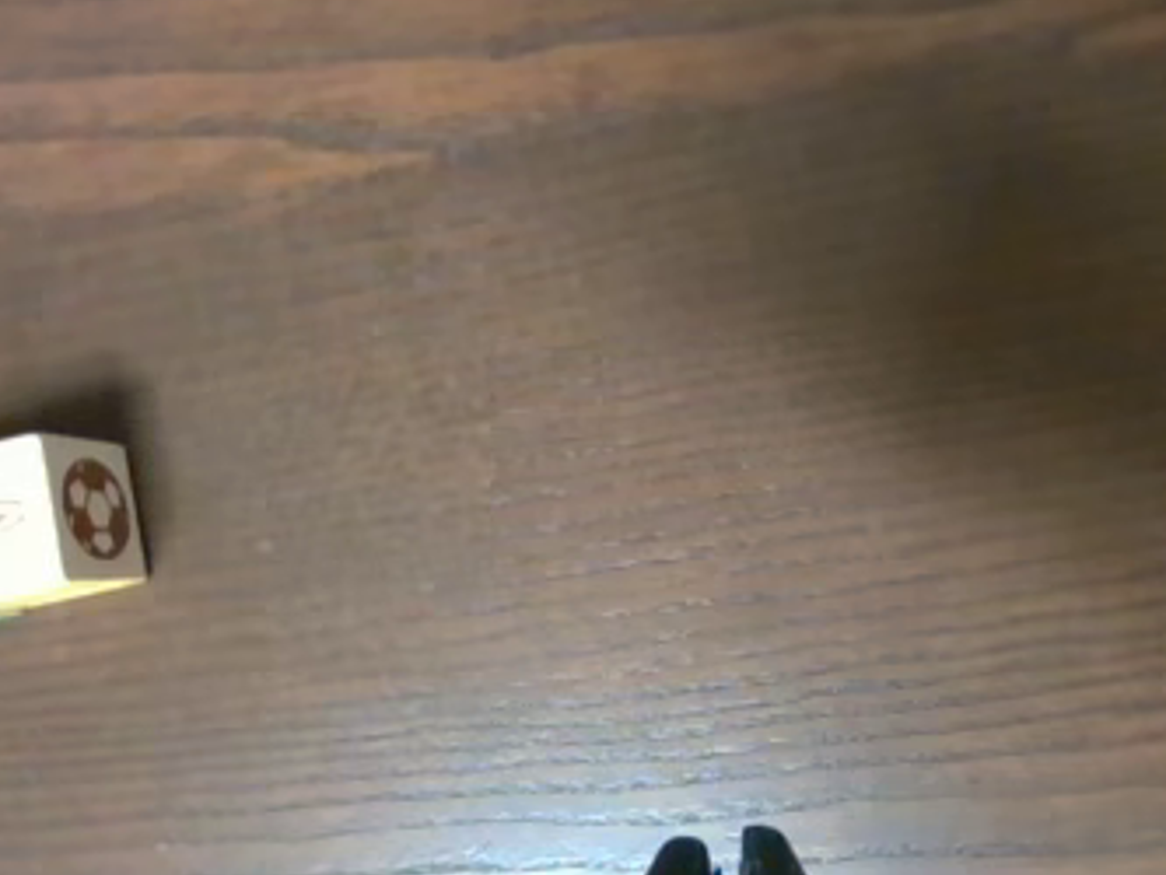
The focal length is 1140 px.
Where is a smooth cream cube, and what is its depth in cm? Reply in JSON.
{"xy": [33, 505], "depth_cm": 21.9}
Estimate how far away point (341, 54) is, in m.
0.248
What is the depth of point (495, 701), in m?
0.238
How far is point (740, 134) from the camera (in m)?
0.238
